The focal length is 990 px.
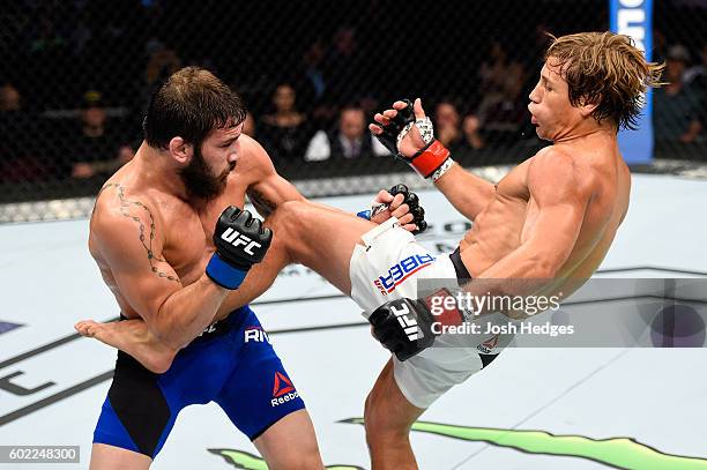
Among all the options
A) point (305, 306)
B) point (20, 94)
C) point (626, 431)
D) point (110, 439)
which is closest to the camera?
point (110, 439)

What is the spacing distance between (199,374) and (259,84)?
15.5ft

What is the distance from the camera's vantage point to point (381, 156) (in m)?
6.89

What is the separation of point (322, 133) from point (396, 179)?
0.65 metres

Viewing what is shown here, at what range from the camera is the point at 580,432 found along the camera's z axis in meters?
3.11

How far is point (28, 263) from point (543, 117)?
11.8 feet

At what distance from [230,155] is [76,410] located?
1505 millimetres

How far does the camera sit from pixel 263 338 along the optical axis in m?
2.62

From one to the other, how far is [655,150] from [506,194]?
5.16m

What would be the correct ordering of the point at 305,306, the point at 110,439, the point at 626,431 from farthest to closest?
the point at 305,306 → the point at 626,431 → the point at 110,439

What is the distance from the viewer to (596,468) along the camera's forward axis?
9.44 ft

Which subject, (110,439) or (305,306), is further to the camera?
(305,306)

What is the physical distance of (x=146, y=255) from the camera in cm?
227

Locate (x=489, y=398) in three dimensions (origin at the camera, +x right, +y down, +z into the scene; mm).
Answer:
(464, 561, 3402)

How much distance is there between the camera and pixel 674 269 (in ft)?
15.3

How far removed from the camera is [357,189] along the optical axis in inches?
258

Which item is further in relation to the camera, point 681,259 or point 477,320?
point 681,259

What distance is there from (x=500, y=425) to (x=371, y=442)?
0.70 meters

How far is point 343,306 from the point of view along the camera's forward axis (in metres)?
4.42

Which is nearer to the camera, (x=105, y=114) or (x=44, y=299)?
(x=44, y=299)

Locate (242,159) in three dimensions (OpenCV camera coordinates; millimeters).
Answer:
(-293, -197, 2609)

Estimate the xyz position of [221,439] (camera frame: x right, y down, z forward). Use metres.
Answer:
(-0.43, 0.66, 3.20)

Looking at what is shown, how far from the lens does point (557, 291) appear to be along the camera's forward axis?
246cm
